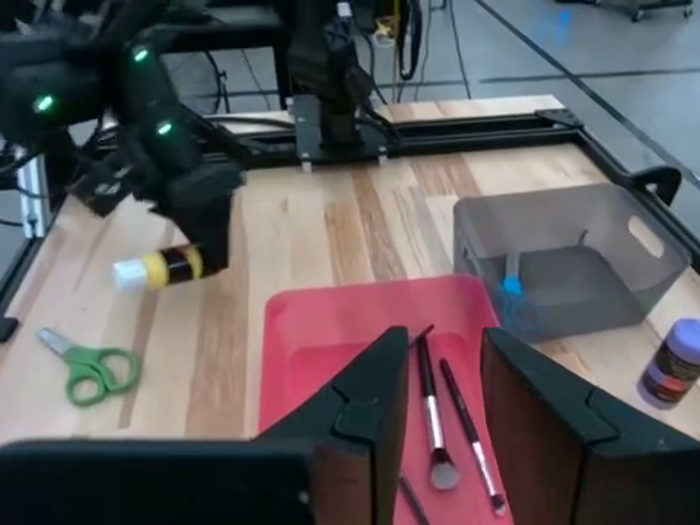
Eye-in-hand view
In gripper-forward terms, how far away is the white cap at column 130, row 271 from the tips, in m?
0.282 meters

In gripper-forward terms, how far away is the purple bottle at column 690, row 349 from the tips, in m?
0.195 meters

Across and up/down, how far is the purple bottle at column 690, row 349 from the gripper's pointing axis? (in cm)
Right: 19.3 centimeters / down: 11.7 centimeters

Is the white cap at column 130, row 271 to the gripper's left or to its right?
Left

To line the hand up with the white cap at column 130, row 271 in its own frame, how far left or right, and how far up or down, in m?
Left: 0.244 meters / down: 0.093 meters

